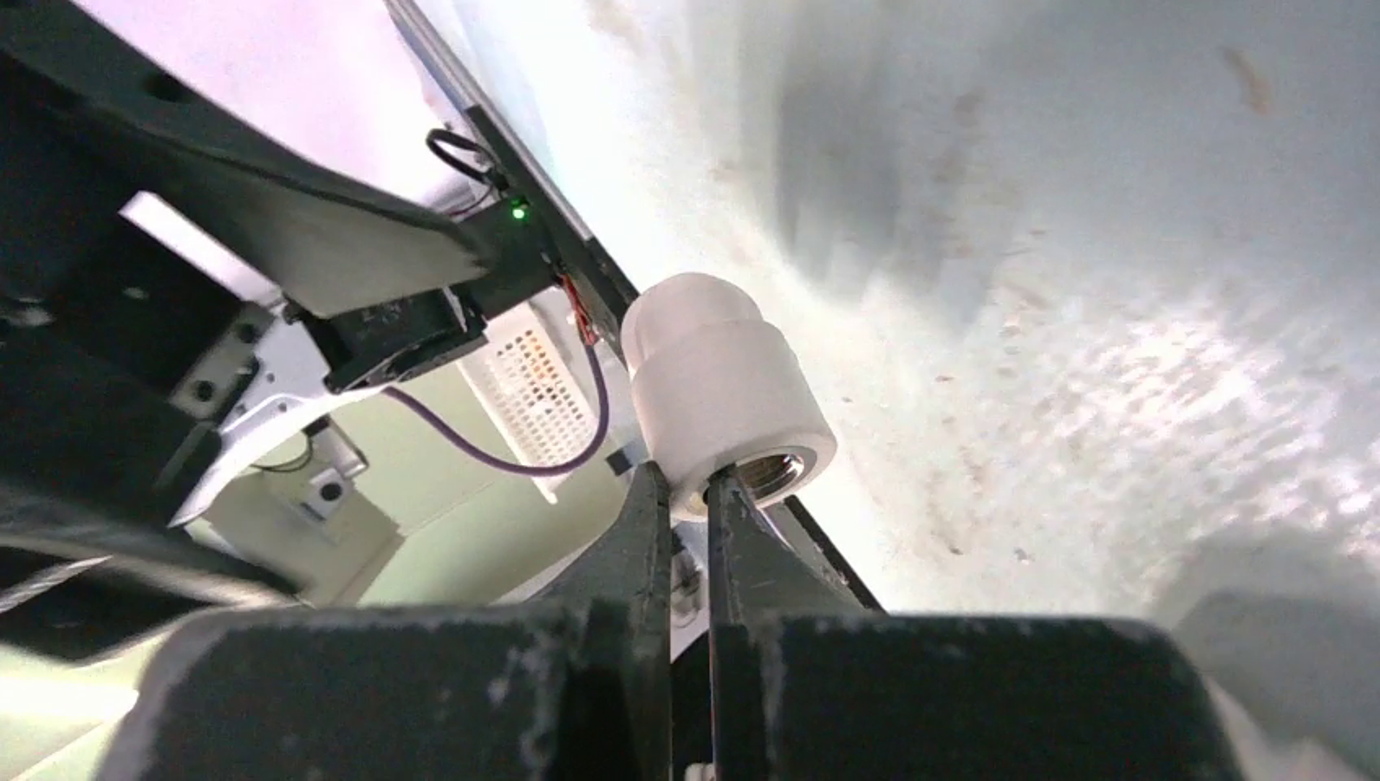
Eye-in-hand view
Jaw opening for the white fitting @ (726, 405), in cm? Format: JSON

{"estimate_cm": 3.5}

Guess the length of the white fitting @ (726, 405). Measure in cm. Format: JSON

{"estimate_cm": 5.4}

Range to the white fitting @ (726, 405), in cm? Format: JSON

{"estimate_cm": 13.3}

